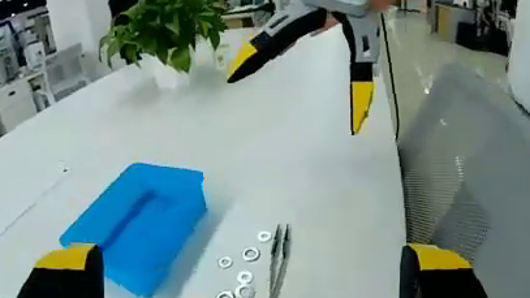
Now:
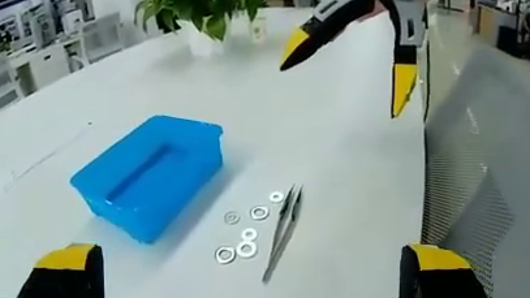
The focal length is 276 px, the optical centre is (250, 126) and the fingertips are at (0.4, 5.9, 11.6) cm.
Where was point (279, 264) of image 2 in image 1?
out of view
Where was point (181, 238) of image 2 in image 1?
[179, 289]
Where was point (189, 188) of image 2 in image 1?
[178, 236]
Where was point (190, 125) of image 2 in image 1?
[170, 172]
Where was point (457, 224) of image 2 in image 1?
[438, 237]
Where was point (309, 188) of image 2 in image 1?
[294, 223]
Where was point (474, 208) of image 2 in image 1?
[452, 220]
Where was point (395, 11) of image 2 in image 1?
[349, 27]
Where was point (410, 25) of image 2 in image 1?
[365, 41]
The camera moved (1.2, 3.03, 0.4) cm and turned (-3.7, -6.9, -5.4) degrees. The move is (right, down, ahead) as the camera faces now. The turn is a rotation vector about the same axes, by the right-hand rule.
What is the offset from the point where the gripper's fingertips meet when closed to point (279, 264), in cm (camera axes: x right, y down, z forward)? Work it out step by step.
Same point in image 1: out of view, so can't triangulate
Depth ≈ 22.0 cm
Right of the camera ≈ 2.6 cm
Down from the camera ≈ 12.2 cm
Offset = (right, down, depth) - fingertips = (2.6, 12.2, 22.0) - (0.4, 5.9, 11.6) = (2.2, 6.3, 10.4) cm
Would the fingertips close on that exact spot? no
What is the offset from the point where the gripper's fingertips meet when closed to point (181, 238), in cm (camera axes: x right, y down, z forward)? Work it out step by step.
Same point in image 1: (179, 289)
Lens distortion: too large to triangulate
Depth ≈ 25.5 cm
Right of the camera ≈ -7.0 cm
Down from the camera ≈ 11.4 cm
Offset = (right, down, depth) - fingertips = (-7.0, 11.4, 25.5) - (0.4, 5.9, 11.6) = (-7.4, 5.5, 13.9) cm
Would the fingertips close on that exact spot? no
